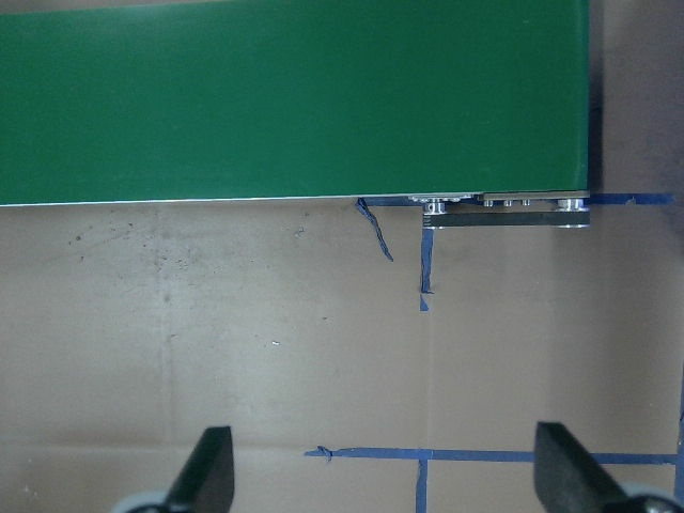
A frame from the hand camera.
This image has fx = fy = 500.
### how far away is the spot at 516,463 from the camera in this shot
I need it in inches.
I'd estimate 18.3in.

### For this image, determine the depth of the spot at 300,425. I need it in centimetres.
The camera is 47.6cm from the spot at 300,425.

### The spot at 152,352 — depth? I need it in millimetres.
Depth: 479mm.

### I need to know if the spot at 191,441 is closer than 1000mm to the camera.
yes

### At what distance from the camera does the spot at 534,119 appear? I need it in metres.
I'd say 0.372m.

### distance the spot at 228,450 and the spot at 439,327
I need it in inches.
That's roughly 13.4in.

